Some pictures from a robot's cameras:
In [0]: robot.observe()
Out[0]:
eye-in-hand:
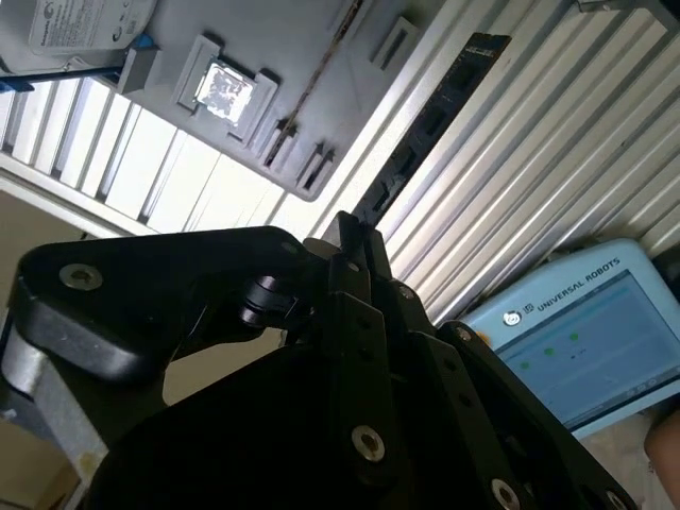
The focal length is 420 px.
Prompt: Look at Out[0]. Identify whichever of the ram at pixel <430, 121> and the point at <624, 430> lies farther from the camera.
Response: point at <624, 430>

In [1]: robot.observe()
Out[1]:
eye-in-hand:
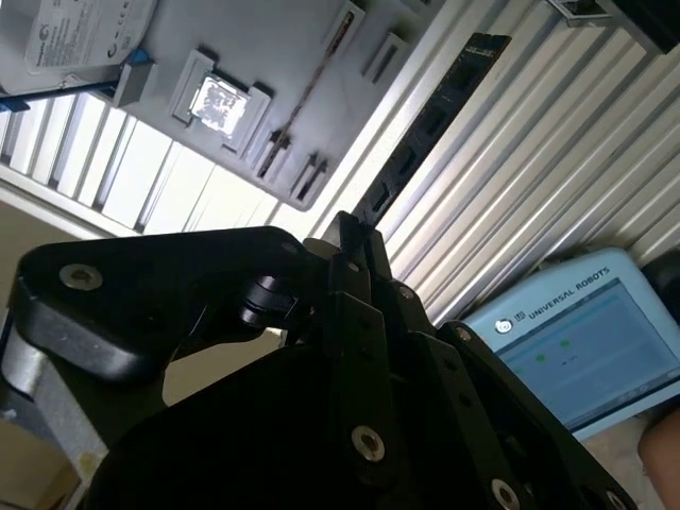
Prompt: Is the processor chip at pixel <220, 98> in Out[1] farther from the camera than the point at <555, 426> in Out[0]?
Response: yes

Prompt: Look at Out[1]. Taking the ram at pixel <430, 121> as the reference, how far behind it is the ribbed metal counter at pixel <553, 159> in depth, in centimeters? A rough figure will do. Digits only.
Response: 21

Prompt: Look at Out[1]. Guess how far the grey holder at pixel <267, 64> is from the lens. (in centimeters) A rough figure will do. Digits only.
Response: 31

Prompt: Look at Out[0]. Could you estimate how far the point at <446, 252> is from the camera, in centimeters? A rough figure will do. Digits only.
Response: 40

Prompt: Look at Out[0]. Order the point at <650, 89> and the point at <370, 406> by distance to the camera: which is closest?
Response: point at <370, 406>

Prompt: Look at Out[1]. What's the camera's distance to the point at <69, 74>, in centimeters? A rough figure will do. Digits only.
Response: 24

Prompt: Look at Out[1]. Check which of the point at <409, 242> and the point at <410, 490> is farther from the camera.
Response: point at <409, 242>

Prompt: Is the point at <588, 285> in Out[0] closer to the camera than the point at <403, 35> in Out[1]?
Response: no

